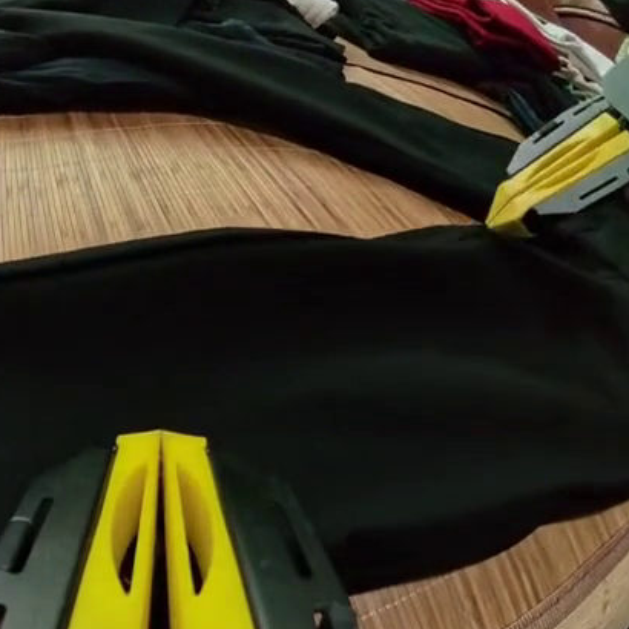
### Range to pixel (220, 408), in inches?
9 in from the camera.

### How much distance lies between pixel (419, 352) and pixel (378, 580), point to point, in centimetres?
I'd say 17 cm.

